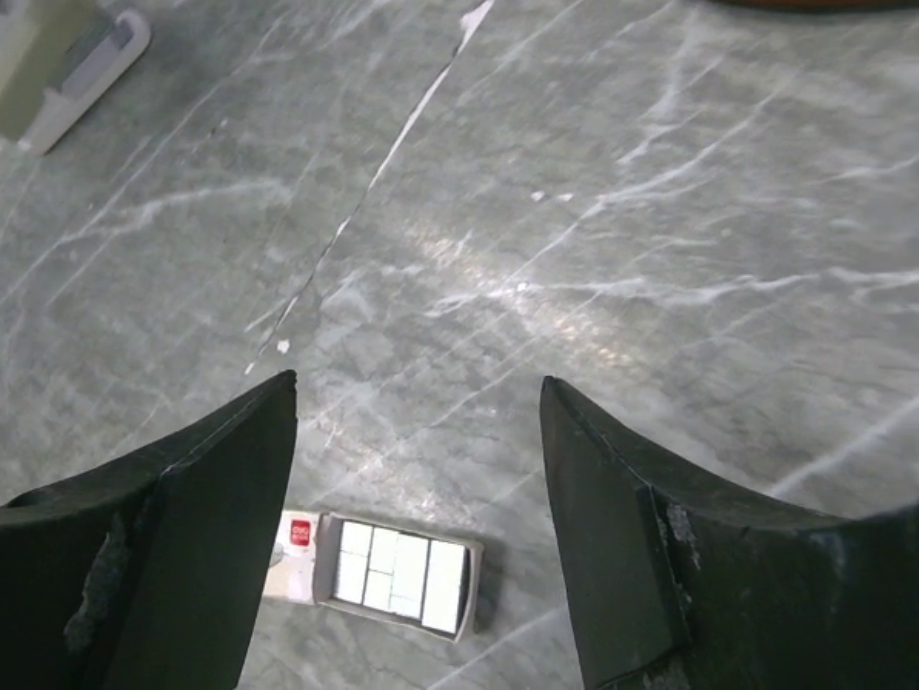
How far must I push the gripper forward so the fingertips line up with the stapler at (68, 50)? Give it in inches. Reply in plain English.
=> Ignoring sideways offset, the stapler at (68, 50) is ahead of the fingertips along the approach axis by 9.3 inches.
